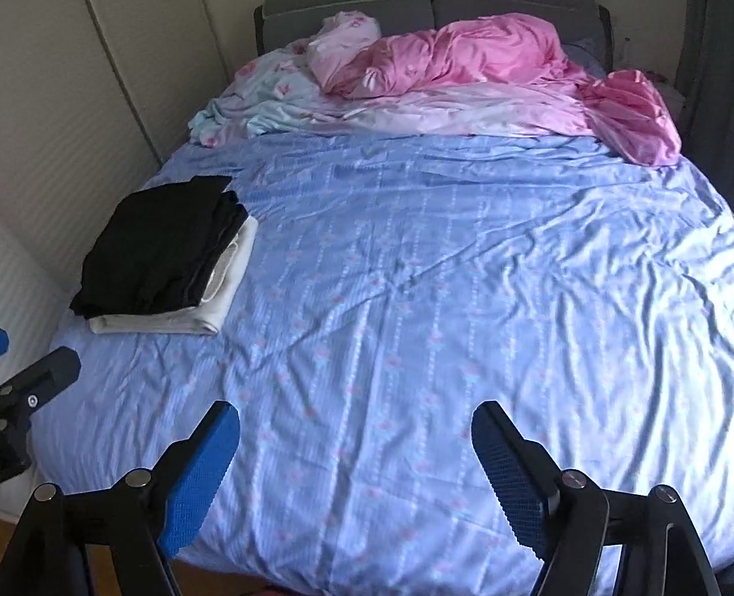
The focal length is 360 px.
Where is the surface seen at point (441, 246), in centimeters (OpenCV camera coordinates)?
(12.3, -8.4, 58.0)

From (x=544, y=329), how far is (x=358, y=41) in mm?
1062

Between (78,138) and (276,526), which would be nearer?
(276,526)

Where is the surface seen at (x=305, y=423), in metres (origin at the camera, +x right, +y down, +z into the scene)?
(-0.080, 0.165, 0.447)

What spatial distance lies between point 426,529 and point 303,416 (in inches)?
8.47

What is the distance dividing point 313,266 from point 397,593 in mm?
515

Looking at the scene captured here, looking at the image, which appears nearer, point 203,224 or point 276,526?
point 276,526

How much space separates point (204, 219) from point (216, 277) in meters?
0.099

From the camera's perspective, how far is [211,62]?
1767mm

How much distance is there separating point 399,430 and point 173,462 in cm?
37.8

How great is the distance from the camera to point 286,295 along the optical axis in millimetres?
564

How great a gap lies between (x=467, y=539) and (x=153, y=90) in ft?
6.872

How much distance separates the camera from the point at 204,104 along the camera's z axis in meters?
1.824

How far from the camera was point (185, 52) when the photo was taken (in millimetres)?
1521

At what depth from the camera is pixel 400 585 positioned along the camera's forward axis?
34.0cm

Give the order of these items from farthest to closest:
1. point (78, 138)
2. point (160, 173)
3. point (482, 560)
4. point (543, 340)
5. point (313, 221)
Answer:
point (78, 138) > point (160, 173) > point (313, 221) > point (543, 340) > point (482, 560)

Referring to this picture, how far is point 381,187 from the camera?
68.3 cm

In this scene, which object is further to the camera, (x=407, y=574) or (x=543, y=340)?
(x=543, y=340)

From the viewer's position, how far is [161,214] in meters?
0.571

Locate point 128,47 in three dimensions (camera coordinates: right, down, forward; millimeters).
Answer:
(-1118, -1206, 1123)

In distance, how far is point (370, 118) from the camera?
0.769 meters

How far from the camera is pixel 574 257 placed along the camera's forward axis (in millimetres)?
539

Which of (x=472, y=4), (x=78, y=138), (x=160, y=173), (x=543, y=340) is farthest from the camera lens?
(x=472, y=4)
